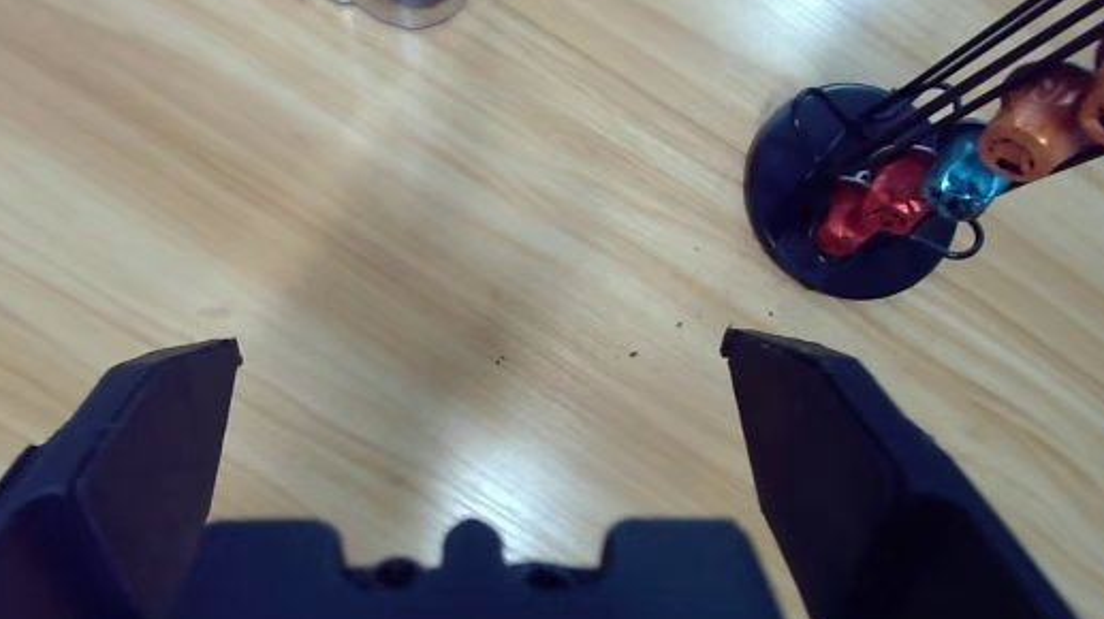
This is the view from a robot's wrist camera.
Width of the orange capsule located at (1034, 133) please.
2.8 cm
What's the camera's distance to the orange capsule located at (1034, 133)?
18.9 cm
